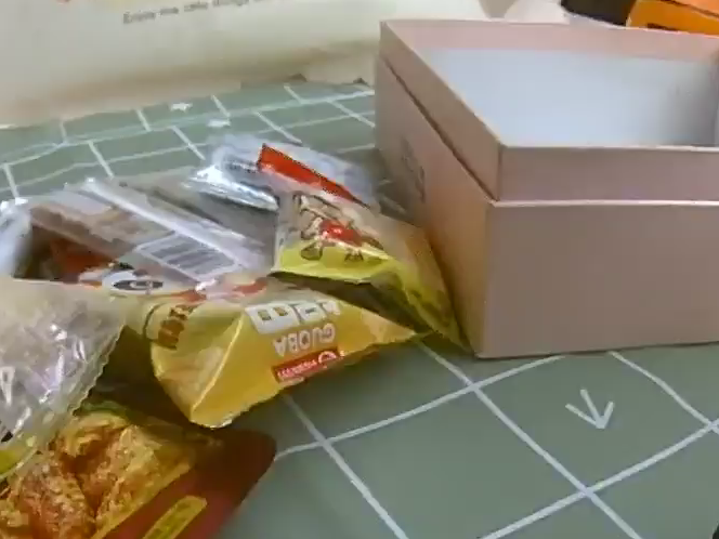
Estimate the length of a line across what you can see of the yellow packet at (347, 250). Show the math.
Physical size ≈ 5.6 cm
Edge pixels: (278, 222), (446, 290)
Apparent size = √((446 − 278)² + (290 − 222)²) = 181 px
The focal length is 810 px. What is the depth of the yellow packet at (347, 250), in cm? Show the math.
Distance from the camera = focal length × physical size / apparent size = 810 × 5.6 / 181 = 25.1 cm
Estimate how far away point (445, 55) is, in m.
0.370
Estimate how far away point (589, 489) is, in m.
0.198
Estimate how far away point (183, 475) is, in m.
0.184
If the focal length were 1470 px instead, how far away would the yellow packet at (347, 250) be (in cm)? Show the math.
Distance from the camera = focal length × physical size / apparent size = 1470 × 5.6 / 181 = 45.5 cm
